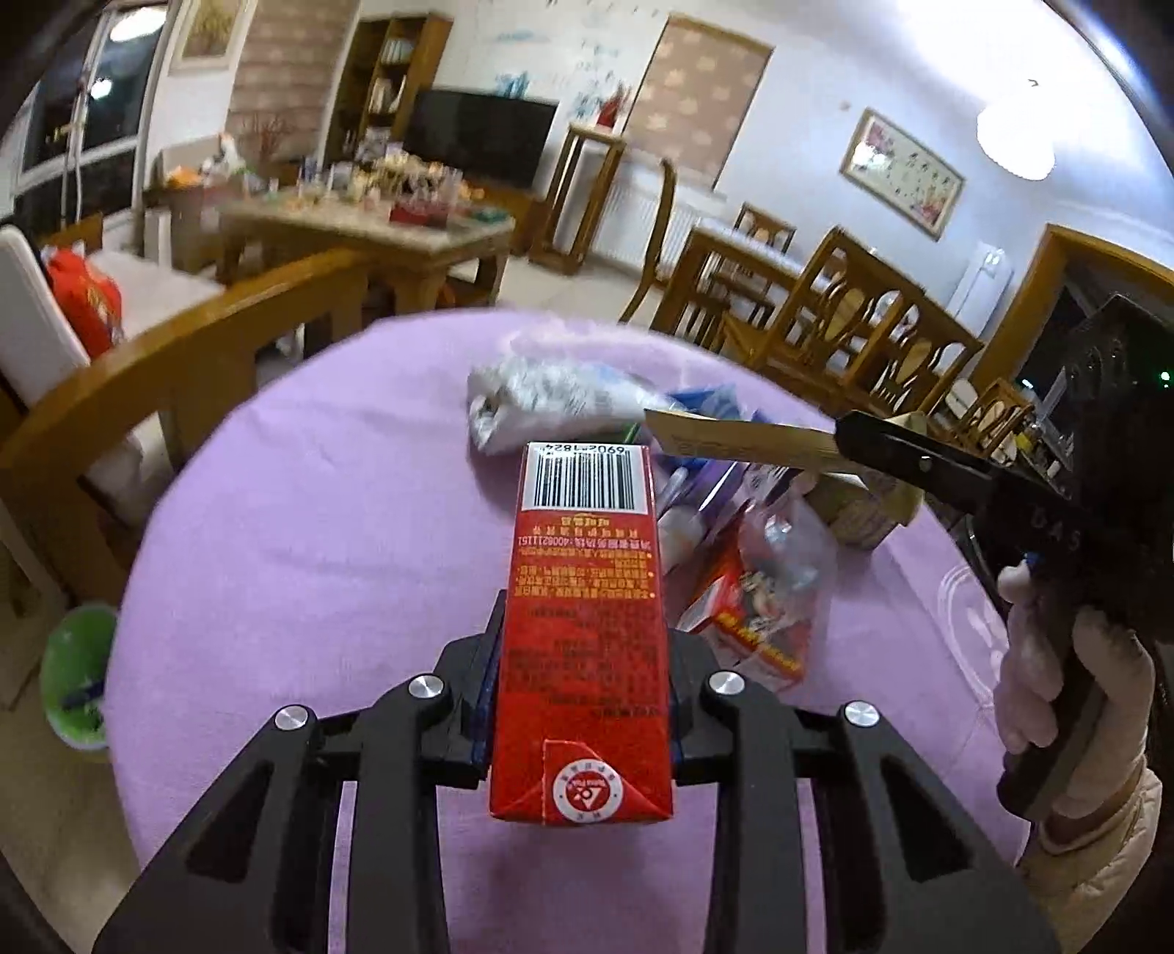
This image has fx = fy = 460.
> Placing cropped thumbnails of the tan wrapper and the white packet @ (544, 404) side by side in their original left-to-right order, which would be at the left end, the tan wrapper or the white packet @ (544, 404)? Format: JSON
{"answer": "the white packet"}
> Scanning the image right to left, which of the white packet @ (544, 404) or the tan wrapper would the arm reach last? Format: JSON
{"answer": "the white packet"}
